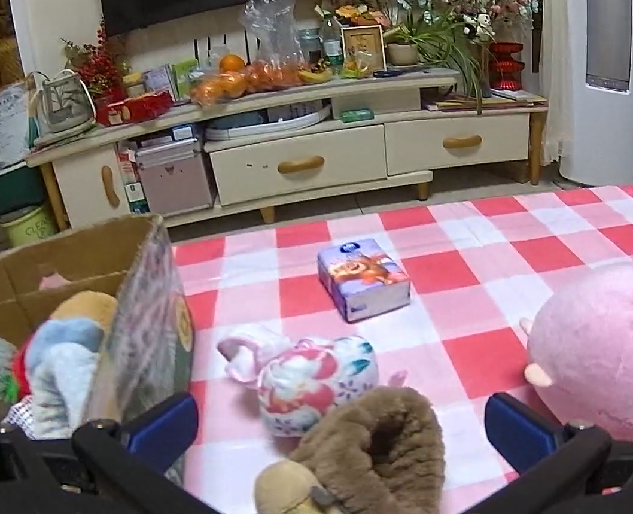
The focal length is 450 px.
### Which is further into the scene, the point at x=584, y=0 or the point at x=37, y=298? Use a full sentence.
Between the point at x=37, y=298 and the point at x=584, y=0, the one that lies farther from the camera is the point at x=584, y=0.

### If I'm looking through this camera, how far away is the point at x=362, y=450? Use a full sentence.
In this image, the depth of the point at x=362, y=450 is roughly 16.1 cm.

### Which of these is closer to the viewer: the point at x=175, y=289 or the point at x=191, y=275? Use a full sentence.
Of the point at x=175, y=289 and the point at x=191, y=275, the lower depth value goes to the point at x=175, y=289.

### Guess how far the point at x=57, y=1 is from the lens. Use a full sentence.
The camera sees the point at x=57, y=1 at a depth of 115.8 cm.

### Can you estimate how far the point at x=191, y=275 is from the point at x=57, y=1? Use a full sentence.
The distance of the point at x=57, y=1 from the point at x=191, y=275 is about 141.9 cm.

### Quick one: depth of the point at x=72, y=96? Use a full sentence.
Looking through the camera, the point at x=72, y=96 is about 120.2 cm away.

